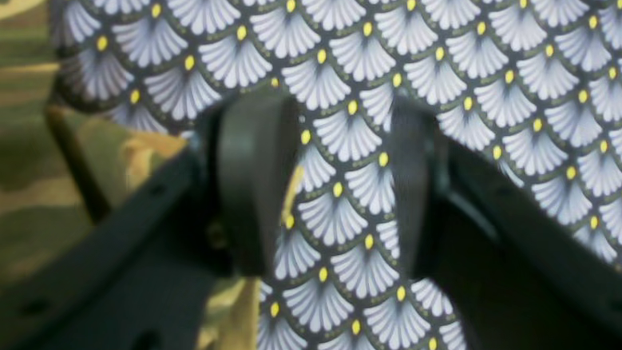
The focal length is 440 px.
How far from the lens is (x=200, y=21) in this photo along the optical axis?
19.5 cm

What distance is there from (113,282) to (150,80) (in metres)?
0.145

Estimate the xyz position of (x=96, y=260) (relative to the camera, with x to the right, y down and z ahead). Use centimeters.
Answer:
(-3.2, 1.3, 6.8)

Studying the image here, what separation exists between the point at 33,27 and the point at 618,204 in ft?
0.941

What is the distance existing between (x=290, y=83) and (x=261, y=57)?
1.7 centimetres

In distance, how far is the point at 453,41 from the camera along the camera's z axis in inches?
8.31

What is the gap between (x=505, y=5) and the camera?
0.702 feet

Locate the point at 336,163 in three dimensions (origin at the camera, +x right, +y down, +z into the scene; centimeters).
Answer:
(1.2, -0.6, 20.5)

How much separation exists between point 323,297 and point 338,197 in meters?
0.046

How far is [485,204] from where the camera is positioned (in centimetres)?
7.5

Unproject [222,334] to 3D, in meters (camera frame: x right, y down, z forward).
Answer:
(-0.037, 0.067, 0.190)

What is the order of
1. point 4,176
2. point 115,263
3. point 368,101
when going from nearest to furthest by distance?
point 115,263
point 4,176
point 368,101

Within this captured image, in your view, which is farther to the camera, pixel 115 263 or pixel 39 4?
pixel 39 4

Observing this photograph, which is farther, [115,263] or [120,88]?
[120,88]

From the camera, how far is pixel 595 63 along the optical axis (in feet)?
0.716

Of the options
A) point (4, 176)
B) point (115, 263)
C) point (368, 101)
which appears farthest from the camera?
point (368, 101)

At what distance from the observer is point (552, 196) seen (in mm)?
214

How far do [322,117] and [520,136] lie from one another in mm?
101

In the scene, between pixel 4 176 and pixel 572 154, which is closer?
pixel 4 176

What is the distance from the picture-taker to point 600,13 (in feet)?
0.719

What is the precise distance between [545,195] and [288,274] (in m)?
0.133

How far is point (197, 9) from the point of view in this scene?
19.5cm

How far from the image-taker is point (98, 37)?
19.0 cm
